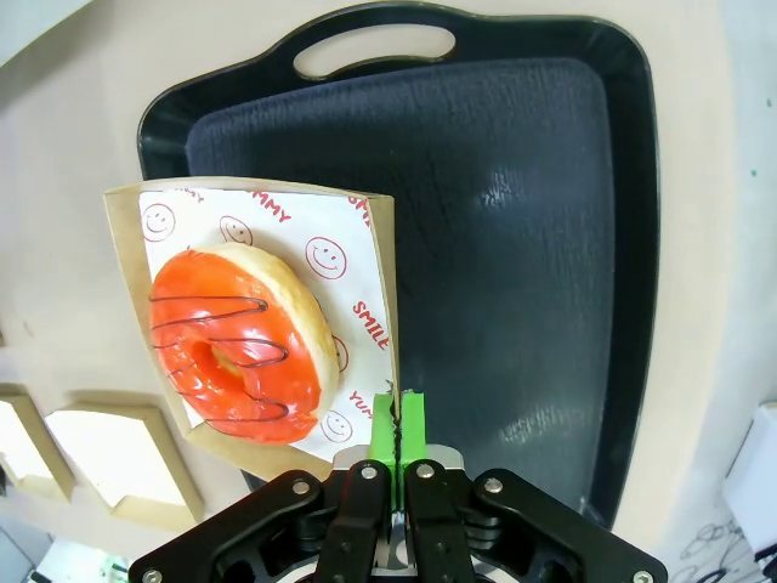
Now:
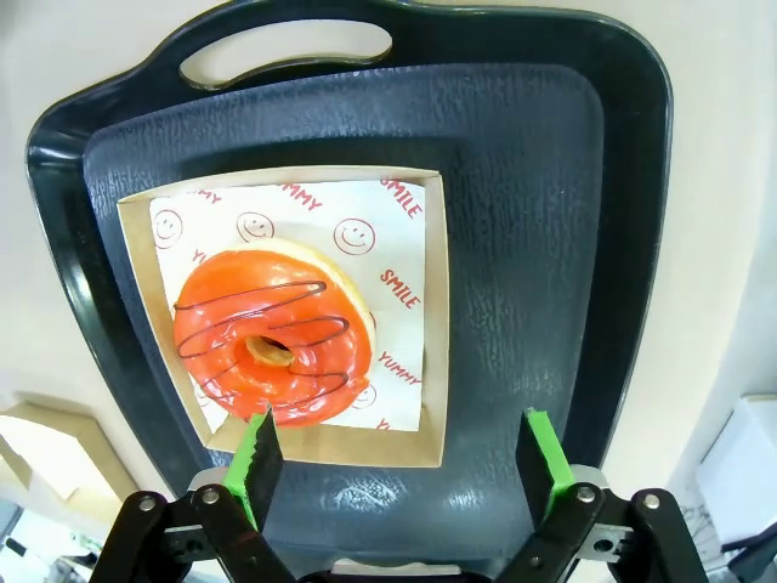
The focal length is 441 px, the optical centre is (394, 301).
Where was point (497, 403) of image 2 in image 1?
[550, 342]
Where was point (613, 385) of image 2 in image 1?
[646, 307]
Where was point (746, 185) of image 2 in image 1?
[722, 139]
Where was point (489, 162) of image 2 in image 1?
[530, 131]
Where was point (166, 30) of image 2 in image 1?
[273, 36]
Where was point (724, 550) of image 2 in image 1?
[757, 559]
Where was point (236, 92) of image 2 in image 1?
[334, 83]
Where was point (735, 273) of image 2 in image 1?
[727, 213]
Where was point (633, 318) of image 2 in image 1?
[652, 242]
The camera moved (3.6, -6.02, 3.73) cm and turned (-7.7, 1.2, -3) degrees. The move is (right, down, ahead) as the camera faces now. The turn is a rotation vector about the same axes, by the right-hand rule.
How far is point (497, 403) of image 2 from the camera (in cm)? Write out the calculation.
Same point in image 1: (550, 342)
Lens distortion: small
With the camera's turn undone = (550, 342) rotated by (7.7, -1.2, 3) degrees = (538, 290)
Disparity in y = 290 - 403 = -113 px
Pixels from centre = 290 - 301 = -11 px
Depth = (focal length · move down - pixels from centre · move ahead) / disparity = (441 · (-6.02) - (-11) · 3.73) / (-113) = (-2654.82 - (-41.03)) / (-113) = -2613.79 / (-113) = 23.1 cm
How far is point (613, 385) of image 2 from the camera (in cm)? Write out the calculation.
Same point in image 1: (646, 307)
Lens distortion: too large to triangulate
Depth ≈ 19.2 cm
